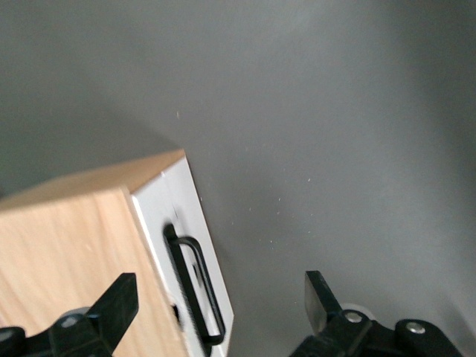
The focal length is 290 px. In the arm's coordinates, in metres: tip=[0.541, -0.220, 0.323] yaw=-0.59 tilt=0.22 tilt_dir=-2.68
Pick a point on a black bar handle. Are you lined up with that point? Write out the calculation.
Black bar handle: at (209, 340)
Where the gripper would land: (255, 164)
Gap right in the image ≈ -0.053 m
Gap up in the image ≈ -0.200 m
Image right, in the arm's axes = (cos(yaw), sin(yaw)) = (cos(-0.59), sin(-0.59)) = (0.831, -0.556)
Image up, in the arm's axes = (-sin(yaw), cos(yaw)) = (0.556, 0.831)
Move = gap right × image right + gap up × image up = -0.053 × (0.831, -0.556) + (-0.200) × (0.556, 0.831) = (-0.155, -0.137) m
Target = tip + move = (0.541, -0.220) + (-0.155, -0.137) = (0.386, -0.357) m
Length of the move = √((-0.155)² + (-0.137)²) = 0.207 m
Lined up (within 0.02 m)? 0.207 ≥ 0.02, so no
